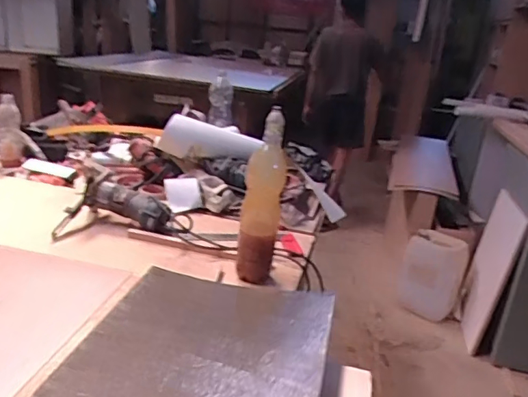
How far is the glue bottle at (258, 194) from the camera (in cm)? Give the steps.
Opposite edges: (276, 105), (252, 284)
Real size ≈ 38.7 cm
Size in the image = √((276 − 252)² + (284 − 105)²) = 181 px
Focal length ≈ 510 px
Depth = focal length × real size ÷ size in the image = 510 × 38.7 ÷ 181 = 109.0 cm
